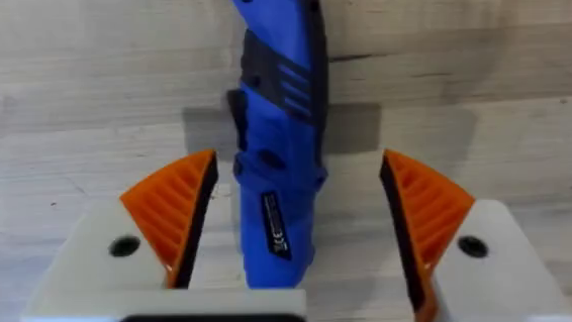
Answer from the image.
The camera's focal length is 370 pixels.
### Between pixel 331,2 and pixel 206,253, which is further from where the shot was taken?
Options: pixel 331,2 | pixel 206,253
pixel 206,253

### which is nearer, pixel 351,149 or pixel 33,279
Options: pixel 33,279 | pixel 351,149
pixel 351,149

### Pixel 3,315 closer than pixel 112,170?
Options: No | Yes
No

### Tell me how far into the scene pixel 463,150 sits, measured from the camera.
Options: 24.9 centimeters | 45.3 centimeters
24.9 centimeters

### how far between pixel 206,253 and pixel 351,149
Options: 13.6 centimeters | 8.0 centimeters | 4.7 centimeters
13.6 centimeters

